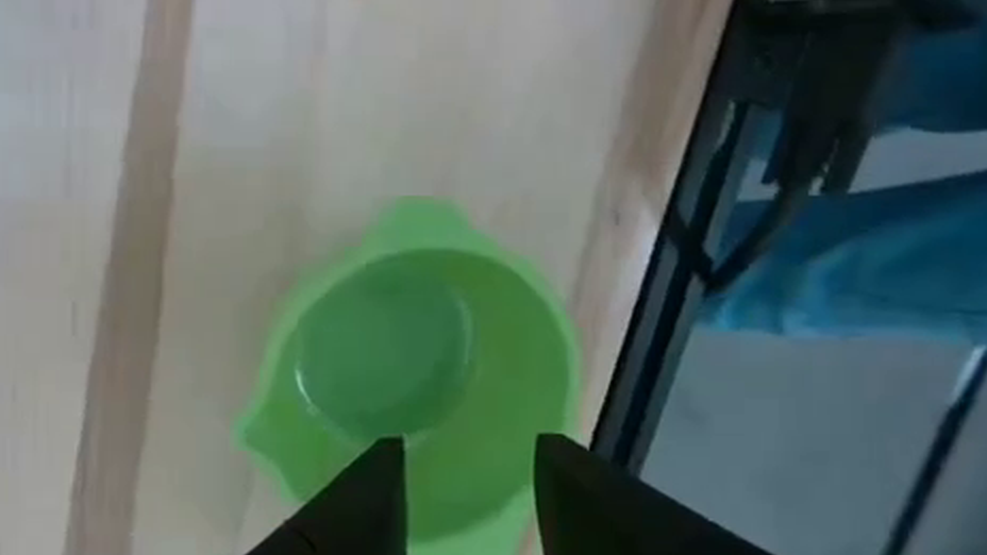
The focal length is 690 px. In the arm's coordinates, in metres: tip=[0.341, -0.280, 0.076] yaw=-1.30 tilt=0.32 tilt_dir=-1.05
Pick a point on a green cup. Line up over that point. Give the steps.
Green cup: pixel (411, 373)
Spot straight below the gripper: (356, 347)
Gap right in the image ≈ 0.015 m
Gap up in the image ≈ -0.008 m
Image right, in the arm's axes = (cos(yaw), sin(yaw)) = (cos(-1.30), sin(-1.30)) = (0.267, -0.964)
Image up, in the arm's axes = (-sin(yaw), cos(yaw)) = (0.964, 0.267)
Move = gap right · image right + gap up · image up = 0.015 · (0.267, -0.964) + (-0.008) · (0.964, 0.267) = (-0.004, -0.017) m
Target = tip + move = (0.341, -0.280) + (-0.004, -0.017) = (0.337, -0.297) m
Length of the move = √((-0.004)² + (-0.017)²) = 0.017 m
Already lined up (within 0.02 m)? 0.017 < 0.02, so yes
